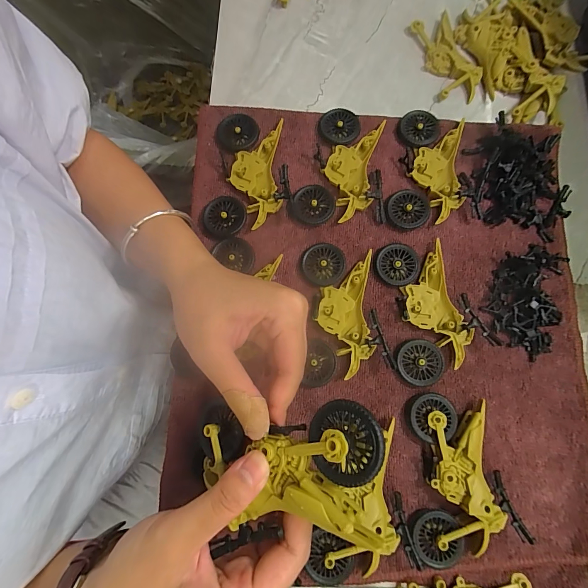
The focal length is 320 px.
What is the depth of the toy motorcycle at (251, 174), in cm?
29.1
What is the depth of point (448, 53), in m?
0.322
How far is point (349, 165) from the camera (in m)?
0.288
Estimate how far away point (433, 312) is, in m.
0.266
